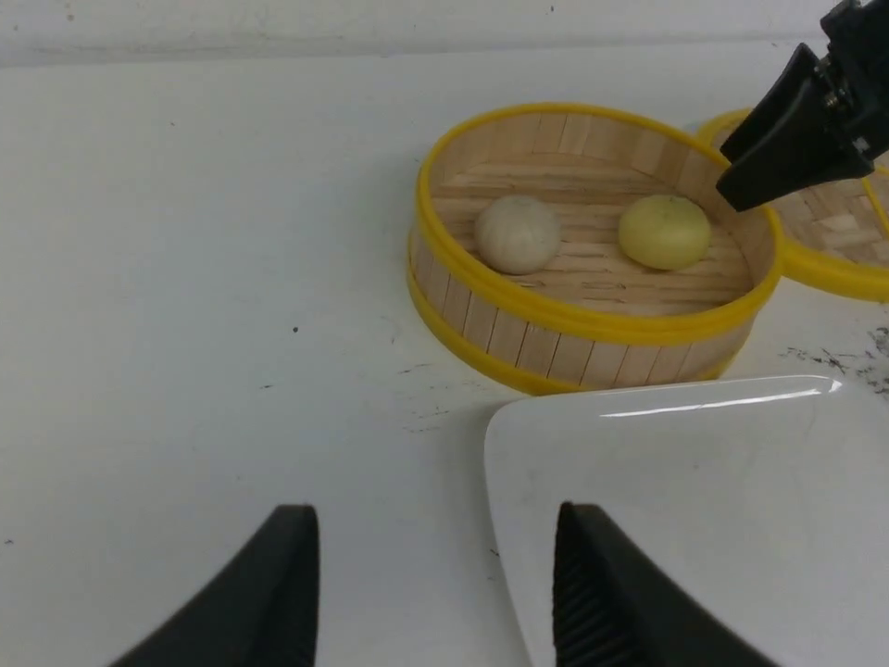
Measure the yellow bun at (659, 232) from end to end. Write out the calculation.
Actual size ≈ 5.5 cm
Opposite edges: (619, 232), (710, 232)
Size in pixels = 710 - 619 = 91 px
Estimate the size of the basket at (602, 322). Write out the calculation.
Actual size ≈ 22.2 cm
Opposite edges: (408, 248), (780, 248)
Size in pixels = 780 - 408 = 372 px
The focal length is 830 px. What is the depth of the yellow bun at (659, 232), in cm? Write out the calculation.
Depth = focal length × actual size / size in pixels = 830 × 5.5 / 91 = 50.2 cm
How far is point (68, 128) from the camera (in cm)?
61.8
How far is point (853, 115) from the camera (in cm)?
41.4
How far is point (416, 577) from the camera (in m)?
0.396
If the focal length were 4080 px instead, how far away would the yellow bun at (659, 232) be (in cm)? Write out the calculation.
Depth = focal length × actual size / size in pixels = 4080 × 5.5 / 91 = 246.6 cm
